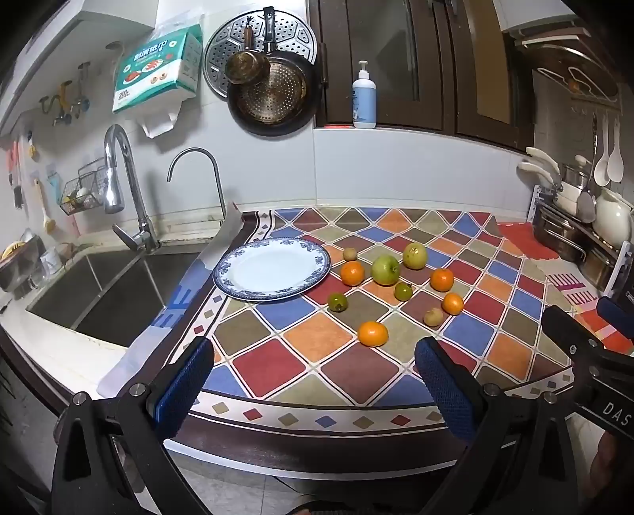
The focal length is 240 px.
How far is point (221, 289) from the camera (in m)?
0.383
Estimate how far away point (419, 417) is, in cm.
19.8
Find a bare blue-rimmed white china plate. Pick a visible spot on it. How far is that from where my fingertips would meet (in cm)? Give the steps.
Where the fingertips would meet: at (313, 332), depth ≈ 13.1 cm
Bare blue-rimmed white china plate: at (272, 268), depth ≈ 45.4 cm
Ahead = object depth - fingertip depth = 45.4 - 13.1 = 32.3 cm
Right of the fingertips ≈ -7.9 cm
Down from the fingertips ≈ -3.5 cm
Straight-line distance = sqrt(ahead^2 + right^2 + down^2) = sqrt(32.3^2 + (-7.9)^2 + (-3.5)^2) = 33.4 cm
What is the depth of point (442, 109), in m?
0.514
